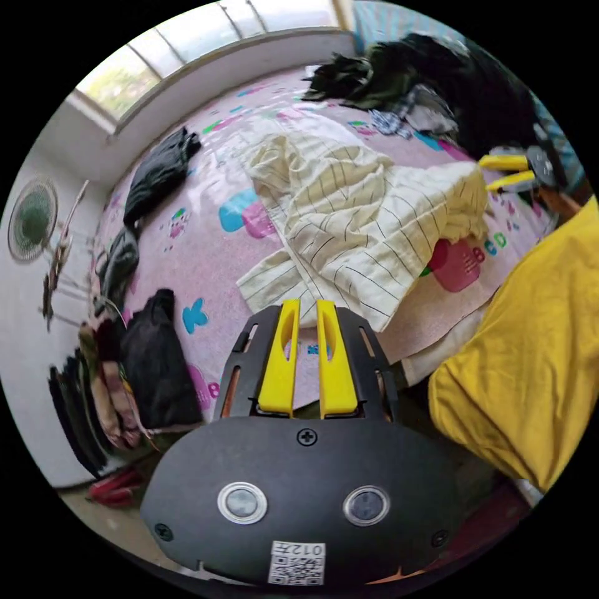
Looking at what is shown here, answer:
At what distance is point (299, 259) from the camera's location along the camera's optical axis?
0.268 metres

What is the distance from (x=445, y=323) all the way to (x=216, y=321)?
1.276 ft

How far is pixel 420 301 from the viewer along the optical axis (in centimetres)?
23.3

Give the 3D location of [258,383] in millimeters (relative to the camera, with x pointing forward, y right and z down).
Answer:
(69, -19, 33)

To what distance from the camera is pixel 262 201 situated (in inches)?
12.46

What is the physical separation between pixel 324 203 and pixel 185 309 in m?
0.337

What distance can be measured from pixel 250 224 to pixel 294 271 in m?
0.144

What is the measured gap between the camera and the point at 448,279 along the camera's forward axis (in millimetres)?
225

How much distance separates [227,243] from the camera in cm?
32.2

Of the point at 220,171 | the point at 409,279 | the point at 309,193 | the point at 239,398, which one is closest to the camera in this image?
the point at 239,398

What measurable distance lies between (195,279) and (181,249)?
0.357ft

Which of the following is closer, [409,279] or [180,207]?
[409,279]

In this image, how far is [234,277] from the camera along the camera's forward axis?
30.6 centimetres

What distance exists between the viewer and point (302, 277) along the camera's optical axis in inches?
10.44

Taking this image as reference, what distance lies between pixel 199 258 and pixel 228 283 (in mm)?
110

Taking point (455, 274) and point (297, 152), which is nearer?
point (455, 274)

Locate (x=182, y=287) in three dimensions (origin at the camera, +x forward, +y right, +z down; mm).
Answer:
(334, -266, -39)

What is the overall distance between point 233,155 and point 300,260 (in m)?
0.446

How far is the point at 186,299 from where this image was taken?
326 millimetres

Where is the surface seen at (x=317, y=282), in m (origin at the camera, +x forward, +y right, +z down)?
(0.257, 0.022, -0.032)

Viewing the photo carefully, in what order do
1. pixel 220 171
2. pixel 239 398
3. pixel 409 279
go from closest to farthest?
pixel 239 398
pixel 409 279
pixel 220 171

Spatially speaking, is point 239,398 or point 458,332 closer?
point 239,398

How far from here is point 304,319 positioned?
25.5 centimetres
